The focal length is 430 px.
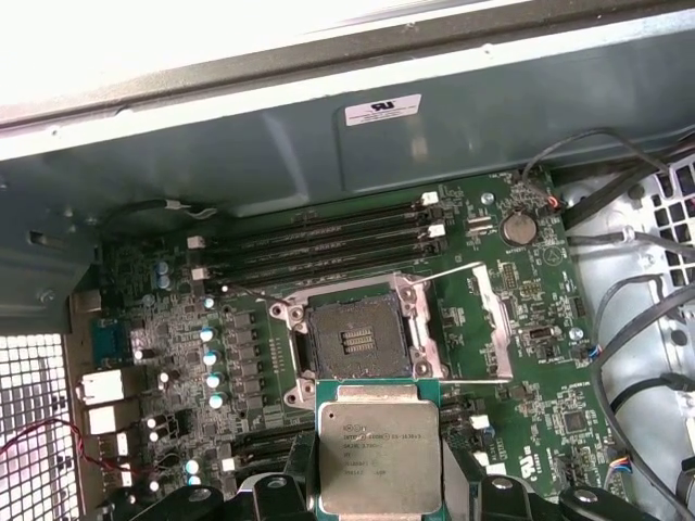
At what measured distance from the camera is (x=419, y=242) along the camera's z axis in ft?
0.89

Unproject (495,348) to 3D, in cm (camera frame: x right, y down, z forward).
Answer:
(9.3, 5.1, 26.7)

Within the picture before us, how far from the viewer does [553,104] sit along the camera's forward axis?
19.6cm

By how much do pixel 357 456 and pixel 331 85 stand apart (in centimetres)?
12.3

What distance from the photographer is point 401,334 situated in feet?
0.87

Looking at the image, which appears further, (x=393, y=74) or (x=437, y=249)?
(x=437, y=249)

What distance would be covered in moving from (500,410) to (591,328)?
3.02 inches

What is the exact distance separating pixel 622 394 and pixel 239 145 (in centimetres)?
26.8

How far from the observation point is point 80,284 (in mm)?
258

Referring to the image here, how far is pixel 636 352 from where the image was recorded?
274mm

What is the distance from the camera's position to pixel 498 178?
11.00 inches

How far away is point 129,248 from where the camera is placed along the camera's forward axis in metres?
0.28

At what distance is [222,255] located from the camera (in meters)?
0.28

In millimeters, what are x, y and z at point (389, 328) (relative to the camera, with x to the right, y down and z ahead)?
(27, 38, 267)

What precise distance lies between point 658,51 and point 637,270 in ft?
0.54

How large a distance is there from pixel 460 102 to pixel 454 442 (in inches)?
5.17

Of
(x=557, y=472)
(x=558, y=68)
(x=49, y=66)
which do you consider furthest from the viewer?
(x=49, y=66)

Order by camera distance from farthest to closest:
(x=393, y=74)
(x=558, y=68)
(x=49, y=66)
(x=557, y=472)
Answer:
(x=49, y=66) > (x=557, y=472) > (x=558, y=68) > (x=393, y=74)

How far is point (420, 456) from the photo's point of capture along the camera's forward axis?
0.15 meters

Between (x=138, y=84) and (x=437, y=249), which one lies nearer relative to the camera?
(x=138, y=84)

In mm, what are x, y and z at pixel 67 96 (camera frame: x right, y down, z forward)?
(-88, -54, 134)

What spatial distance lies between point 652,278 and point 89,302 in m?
0.35

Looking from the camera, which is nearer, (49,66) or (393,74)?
(393,74)
